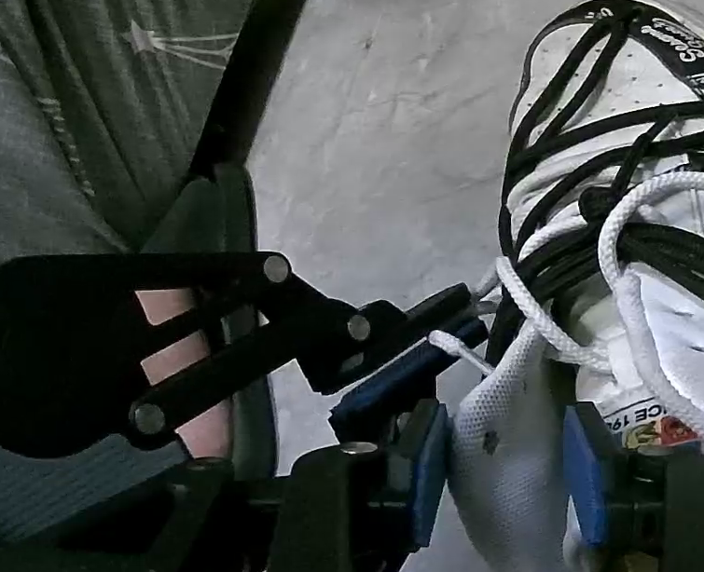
distance camera the white high-top sneaker located at (691, 346)
Answer: 0.135 metres.
What depth does the camera see point (261, 60) at?
Answer: 0.606 metres.
Judging from the image, how far is the white high-top sneaker located at (691, 346) from point (332, 60)?
Answer: 0.415 metres.
Could you estimate how far point (34, 31) is from the camera?
Answer: 0.427 metres.
